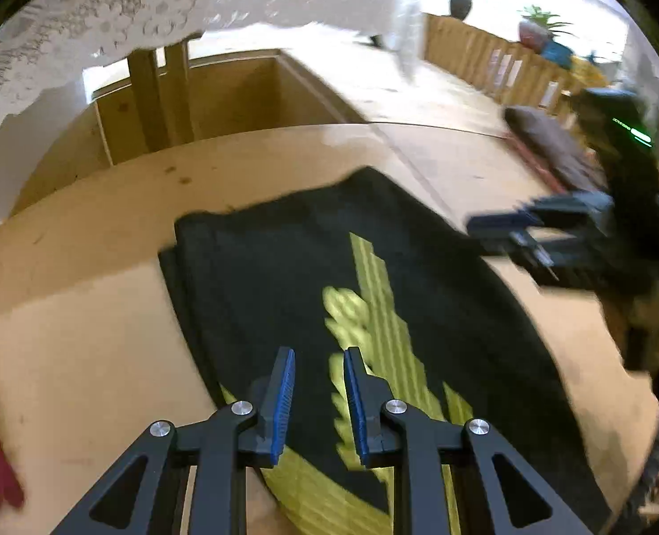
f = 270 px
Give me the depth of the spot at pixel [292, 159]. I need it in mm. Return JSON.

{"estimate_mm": 272}

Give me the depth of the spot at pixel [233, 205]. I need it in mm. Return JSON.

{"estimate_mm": 222}

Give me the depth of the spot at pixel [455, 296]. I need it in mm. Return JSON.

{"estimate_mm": 193}

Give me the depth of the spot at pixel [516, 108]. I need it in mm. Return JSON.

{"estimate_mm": 414}

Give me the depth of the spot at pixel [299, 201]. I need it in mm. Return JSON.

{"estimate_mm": 225}

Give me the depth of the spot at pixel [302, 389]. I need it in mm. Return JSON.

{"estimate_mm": 142}

